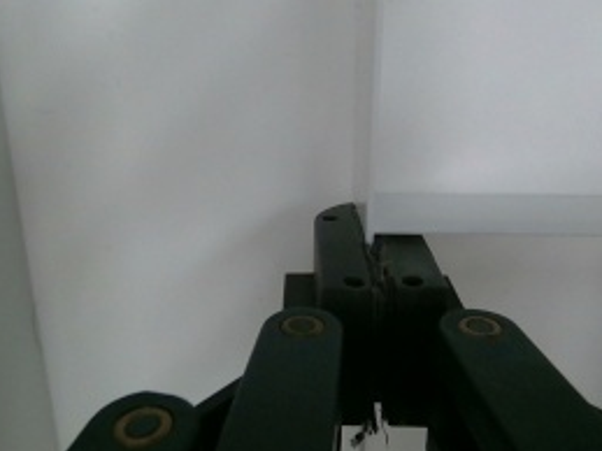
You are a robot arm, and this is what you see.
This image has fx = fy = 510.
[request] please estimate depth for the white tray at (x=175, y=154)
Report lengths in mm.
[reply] 167 millimetres.
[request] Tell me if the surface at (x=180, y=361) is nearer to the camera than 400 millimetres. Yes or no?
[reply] Yes.
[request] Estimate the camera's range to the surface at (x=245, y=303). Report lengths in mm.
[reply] 178 millimetres.
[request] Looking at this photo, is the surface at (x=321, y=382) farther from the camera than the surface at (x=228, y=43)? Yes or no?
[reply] No.
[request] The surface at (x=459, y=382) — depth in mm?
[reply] 66 millimetres.
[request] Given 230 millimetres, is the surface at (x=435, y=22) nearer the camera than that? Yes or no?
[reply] Yes.
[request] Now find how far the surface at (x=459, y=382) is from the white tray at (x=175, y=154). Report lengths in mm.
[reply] 126 millimetres.
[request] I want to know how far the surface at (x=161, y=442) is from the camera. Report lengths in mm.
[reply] 54 millimetres.
